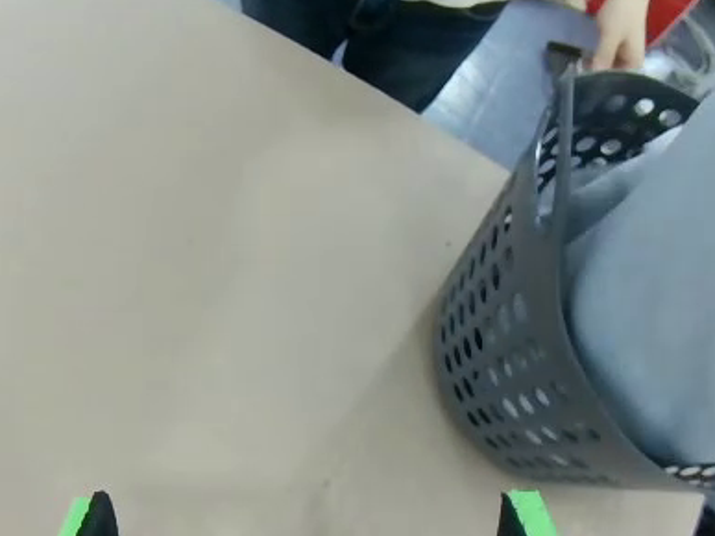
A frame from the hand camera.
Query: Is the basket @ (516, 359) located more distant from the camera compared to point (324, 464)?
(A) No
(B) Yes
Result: A
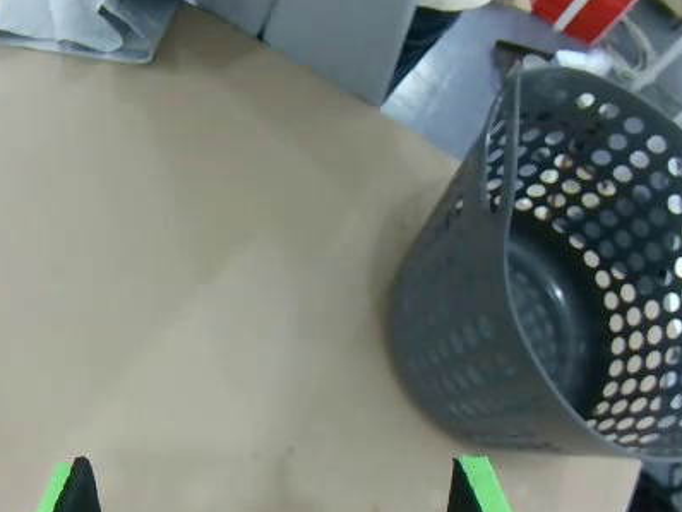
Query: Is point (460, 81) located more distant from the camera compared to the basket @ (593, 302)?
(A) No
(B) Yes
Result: B
